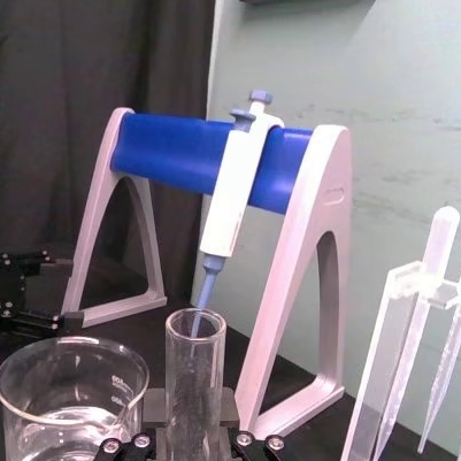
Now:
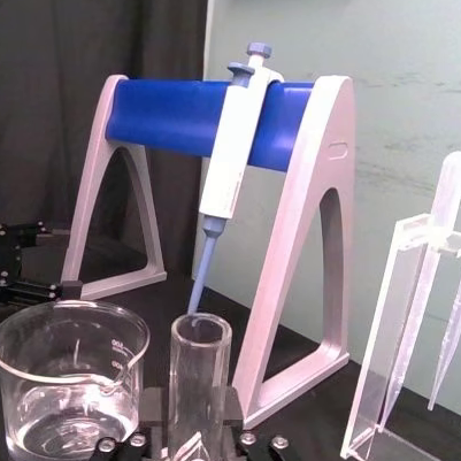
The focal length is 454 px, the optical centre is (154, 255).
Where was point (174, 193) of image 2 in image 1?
[176, 215]
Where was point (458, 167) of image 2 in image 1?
[448, 221]
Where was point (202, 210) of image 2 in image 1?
[203, 249]
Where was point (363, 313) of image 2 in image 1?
[361, 340]
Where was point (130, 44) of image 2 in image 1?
[136, 70]
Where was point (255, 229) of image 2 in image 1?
[255, 253]
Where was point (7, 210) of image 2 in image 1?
[11, 230]
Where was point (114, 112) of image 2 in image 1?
[119, 144]
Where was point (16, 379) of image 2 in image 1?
[17, 416]
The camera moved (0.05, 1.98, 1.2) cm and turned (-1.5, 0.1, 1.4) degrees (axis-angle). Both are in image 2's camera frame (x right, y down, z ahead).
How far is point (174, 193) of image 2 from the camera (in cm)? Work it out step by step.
Match in image 1: (176, 215)
Lens distortion: small
Without the rotation = (176, 215) rotated by (1.5, -0.1, -1.4) degrees = (174, 202)
Parallax in y = 202 - 193 = 9 px, too small to triangulate
Depth by eye ≈ 102.5 cm
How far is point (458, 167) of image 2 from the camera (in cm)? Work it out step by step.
Match in image 1: (448, 221)
Lens distortion: small
Without the rotation = (448, 221) rotated by (1.5, -0.1, -1.4) degrees = (447, 202)
Parallax in y = 202 - 167 = 35 px
Pixels from centre = 202 - 255 = -53 px
Depth = (focal length · move down - pixels from centre · move ahead) / parallax = (454 · 1.98 - (-53) · 1.2) / 35 = (898.92 - (-63.6)) / 35 = 962.52 / 35 = 27.5 cm
